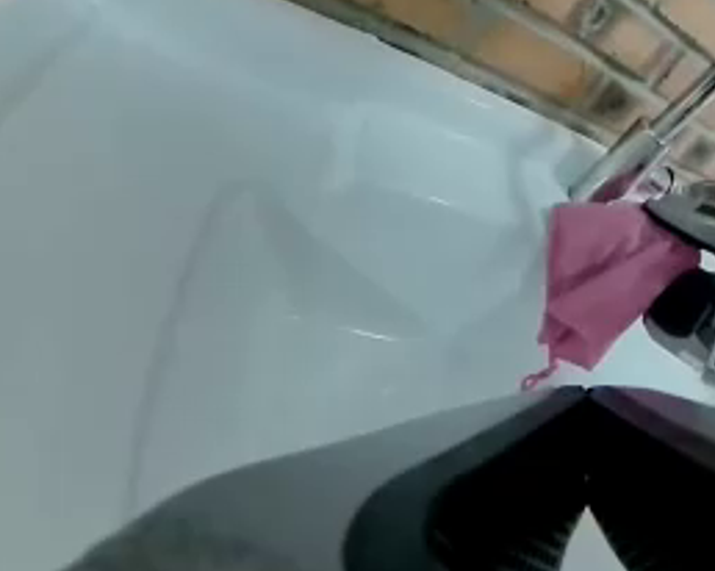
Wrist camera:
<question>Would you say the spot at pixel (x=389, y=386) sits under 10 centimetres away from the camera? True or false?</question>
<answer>false</answer>
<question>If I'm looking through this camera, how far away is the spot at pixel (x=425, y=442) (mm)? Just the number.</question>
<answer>85</answer>
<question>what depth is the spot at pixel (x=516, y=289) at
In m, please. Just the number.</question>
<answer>0.336</answer>
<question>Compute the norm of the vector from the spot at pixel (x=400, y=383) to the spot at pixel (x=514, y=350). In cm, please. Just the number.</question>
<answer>9.5</answer>
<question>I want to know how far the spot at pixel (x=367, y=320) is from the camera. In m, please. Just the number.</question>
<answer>0.315</answer>
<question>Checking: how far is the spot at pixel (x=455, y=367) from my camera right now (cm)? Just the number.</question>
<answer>32.4</answer>
